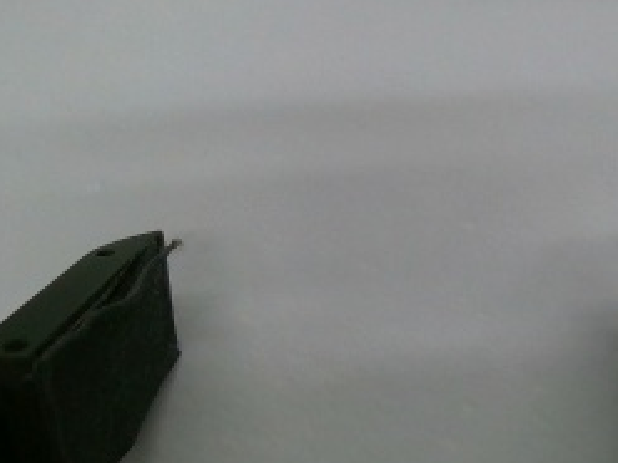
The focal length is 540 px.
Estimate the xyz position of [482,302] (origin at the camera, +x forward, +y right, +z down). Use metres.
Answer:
(0.101, 0.033, 0.014)

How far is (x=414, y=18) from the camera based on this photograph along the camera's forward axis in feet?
0.453

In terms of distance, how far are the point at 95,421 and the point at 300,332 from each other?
41 millimetres

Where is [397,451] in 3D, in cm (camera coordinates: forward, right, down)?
(9.1, 1.5, 3.8)

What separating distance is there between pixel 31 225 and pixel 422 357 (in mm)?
85

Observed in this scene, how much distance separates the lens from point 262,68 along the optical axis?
13.4cm

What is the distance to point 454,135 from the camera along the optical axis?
4.72 inches

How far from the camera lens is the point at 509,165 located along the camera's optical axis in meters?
0.115

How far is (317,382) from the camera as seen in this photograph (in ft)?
0.319

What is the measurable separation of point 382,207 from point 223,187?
0.112 feet

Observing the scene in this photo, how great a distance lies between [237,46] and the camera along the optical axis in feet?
0.452

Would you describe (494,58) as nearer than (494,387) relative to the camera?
No

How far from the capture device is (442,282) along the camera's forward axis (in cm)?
10.4

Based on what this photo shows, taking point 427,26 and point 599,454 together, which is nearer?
point 599,454

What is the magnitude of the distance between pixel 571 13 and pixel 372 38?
2.05 inches

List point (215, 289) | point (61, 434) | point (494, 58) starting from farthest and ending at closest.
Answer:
point (494, 58) > point (215, 289) > point (61, 434)

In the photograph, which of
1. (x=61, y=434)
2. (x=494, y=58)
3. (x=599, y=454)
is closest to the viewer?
(x=61, y=434)

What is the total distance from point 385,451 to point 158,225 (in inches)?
2.52

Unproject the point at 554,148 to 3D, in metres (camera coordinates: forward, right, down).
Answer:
(0.116, 0.054, -0.019)

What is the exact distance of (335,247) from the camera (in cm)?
10.9

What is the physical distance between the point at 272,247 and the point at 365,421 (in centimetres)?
3.9

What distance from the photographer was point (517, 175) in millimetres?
114
